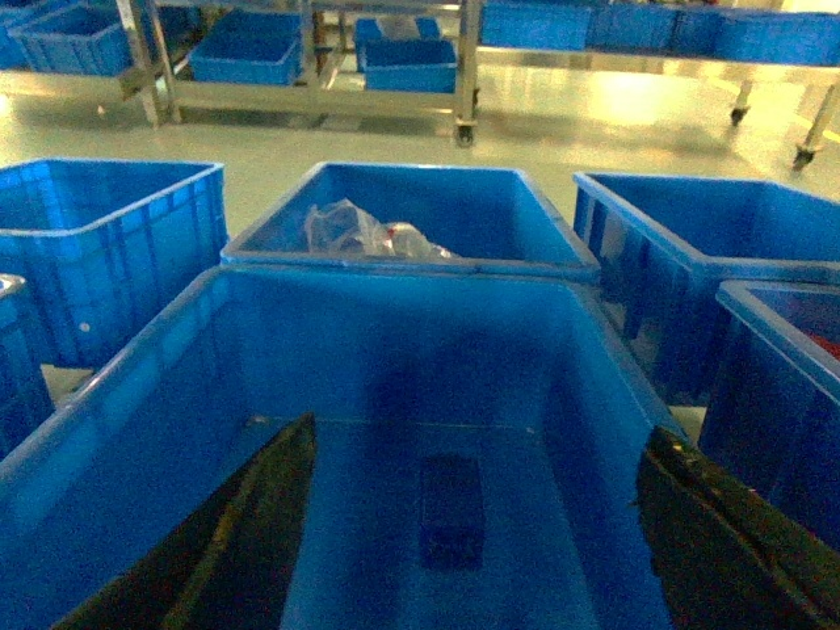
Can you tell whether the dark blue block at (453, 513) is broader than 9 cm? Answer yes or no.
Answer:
No
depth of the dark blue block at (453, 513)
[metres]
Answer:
0.367 m
